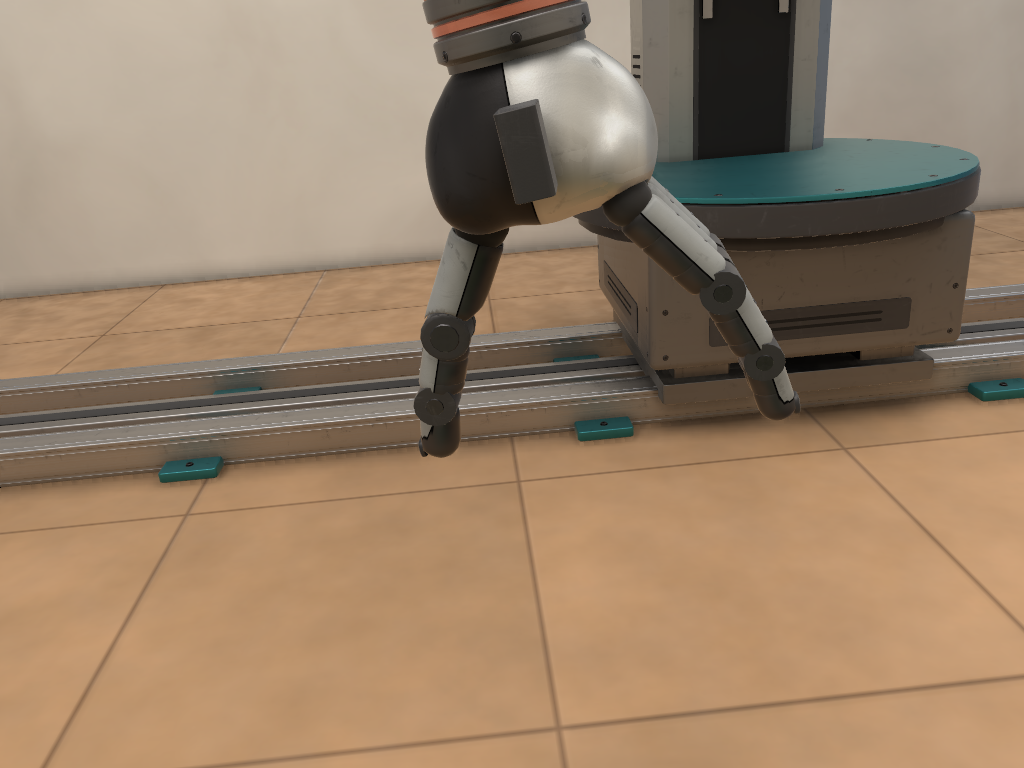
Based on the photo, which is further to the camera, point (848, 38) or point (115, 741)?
point (848, 38)

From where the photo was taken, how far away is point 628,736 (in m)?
0.504

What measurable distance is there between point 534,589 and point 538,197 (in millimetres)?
426

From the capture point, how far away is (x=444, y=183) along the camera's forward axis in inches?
12.56

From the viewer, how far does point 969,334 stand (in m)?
1.011

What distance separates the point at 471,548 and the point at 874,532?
1.090ft

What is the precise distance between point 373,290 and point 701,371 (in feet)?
2.611

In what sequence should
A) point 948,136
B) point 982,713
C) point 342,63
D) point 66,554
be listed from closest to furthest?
point 982,713 → point 66,554 → point 342,63 → point 948,136

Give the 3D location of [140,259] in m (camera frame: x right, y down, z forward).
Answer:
(-0.740, -0.248, 1.664)

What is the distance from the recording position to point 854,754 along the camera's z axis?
0.479m

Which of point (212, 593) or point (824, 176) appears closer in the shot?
point (212, 593)

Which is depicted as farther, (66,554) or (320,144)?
(320,144)

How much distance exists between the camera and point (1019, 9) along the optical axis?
63.24 inches

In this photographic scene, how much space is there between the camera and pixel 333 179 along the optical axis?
1.634 meters

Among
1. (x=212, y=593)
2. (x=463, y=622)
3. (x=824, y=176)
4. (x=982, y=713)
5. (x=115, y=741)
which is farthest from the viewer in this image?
(x=824, y=176)

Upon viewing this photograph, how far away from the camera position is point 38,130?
156.4 cm

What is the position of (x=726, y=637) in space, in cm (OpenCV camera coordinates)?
(14.9, 17.6, 57.9)

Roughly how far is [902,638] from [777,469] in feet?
0.806

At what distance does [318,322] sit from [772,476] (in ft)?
2.696

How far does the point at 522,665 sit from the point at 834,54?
1468 millimetres

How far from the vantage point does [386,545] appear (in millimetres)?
721

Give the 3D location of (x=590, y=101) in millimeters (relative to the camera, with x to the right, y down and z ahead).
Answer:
(28, -102, 301)

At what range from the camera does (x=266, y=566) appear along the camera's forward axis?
705 millimetres
